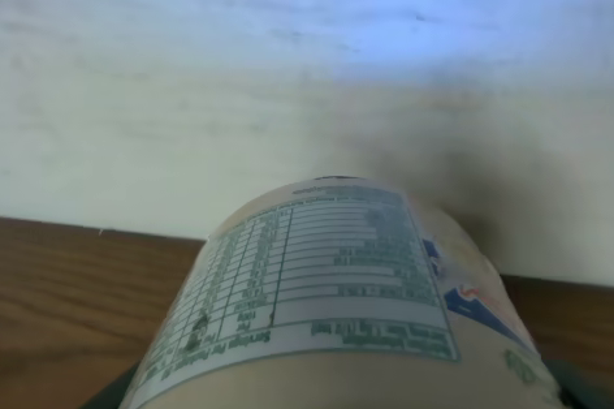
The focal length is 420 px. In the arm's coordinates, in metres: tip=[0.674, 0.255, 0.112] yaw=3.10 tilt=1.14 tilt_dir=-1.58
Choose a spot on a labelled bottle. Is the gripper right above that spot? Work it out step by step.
Labelled bottle: at (333, 297)
Spot straight below the gripper: (328, 372)
Gap right in the picture ≈ 0.003 m
Gap up in the picture ≈ -0.002 m
Picture right, in the arm's axes = (cos(yaw), sin(yaw)) = (cos(3.10), sin(3.10)) = (-0.999, 0.042)
Picture up, in the arm's axes = (-sin(yaw), cos(yaw)) = (-0.042, -0.999)
Move = gap right × picture right + gap up × picture up = 0.003 × (-0.999, 0.042) + (-0.002) × (-0.042, -0.999) = (-0.003, 0.002) m
Target = tip + move = (0.674, 0.255) + (-0.003, 0.002) = (0.671, 0.257) m
Length of the move = √((-0.003)² + 0.002²) = 0.004 m
Lined up (within 0.02 m)? 0.004 < 0.02, so yes
